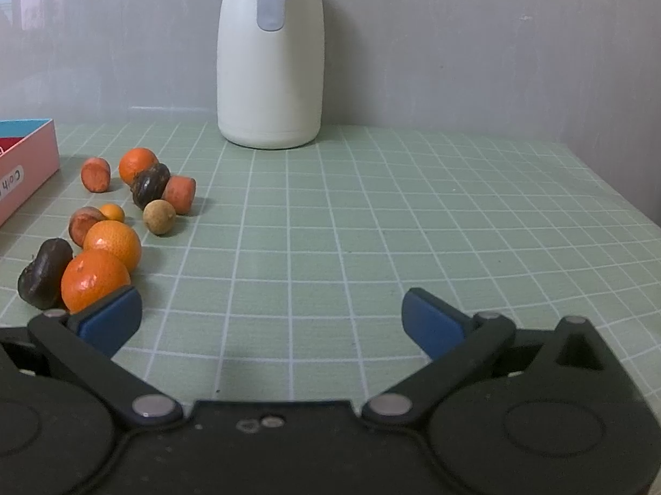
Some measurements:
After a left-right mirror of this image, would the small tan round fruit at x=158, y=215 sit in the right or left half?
right
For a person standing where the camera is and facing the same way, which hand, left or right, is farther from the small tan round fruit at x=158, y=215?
right
